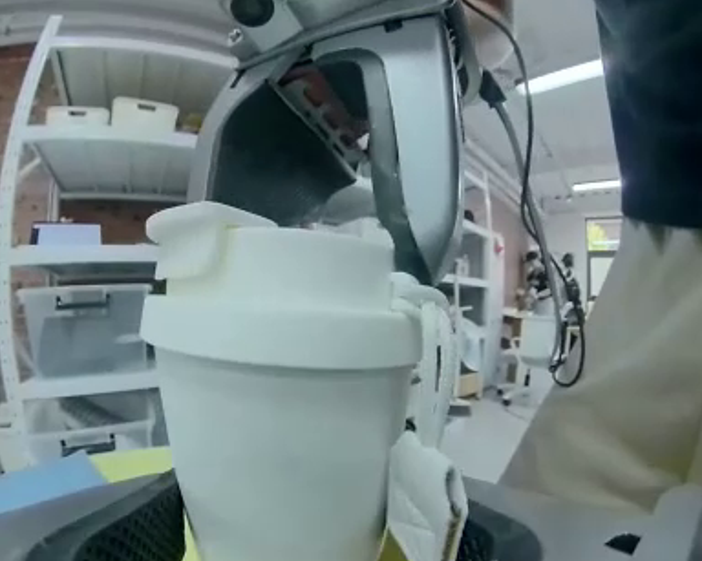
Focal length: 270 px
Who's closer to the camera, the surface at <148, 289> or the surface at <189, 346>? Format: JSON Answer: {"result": "surface at <189, 346>"}
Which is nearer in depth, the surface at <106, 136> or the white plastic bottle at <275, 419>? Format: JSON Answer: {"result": "white plastic bottle at <275, 419>"}
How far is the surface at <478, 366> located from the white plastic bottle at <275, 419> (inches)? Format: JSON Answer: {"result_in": 99.2}
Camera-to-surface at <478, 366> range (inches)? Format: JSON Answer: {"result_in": 88.0}
